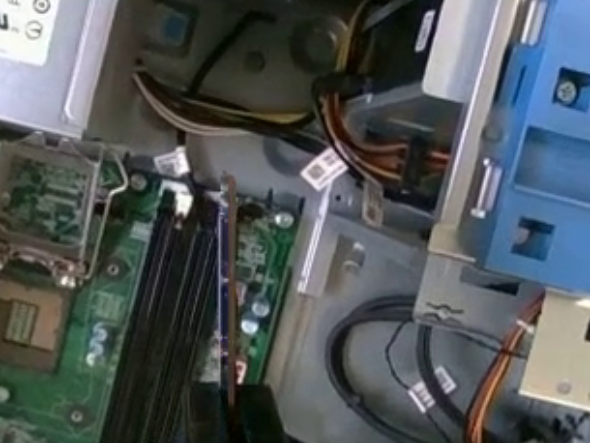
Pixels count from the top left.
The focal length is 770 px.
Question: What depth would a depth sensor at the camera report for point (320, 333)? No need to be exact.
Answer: 396 millimeters

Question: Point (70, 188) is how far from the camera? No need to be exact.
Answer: 356 millimeters

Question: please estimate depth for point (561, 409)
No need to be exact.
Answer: 399 millimeters

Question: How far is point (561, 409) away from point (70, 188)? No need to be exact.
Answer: 263 millimeters

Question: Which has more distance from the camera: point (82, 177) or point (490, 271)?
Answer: point (82, 177)

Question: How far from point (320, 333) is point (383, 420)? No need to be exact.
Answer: 56 millimeters

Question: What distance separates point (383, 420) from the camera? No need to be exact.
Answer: 405 millimeters

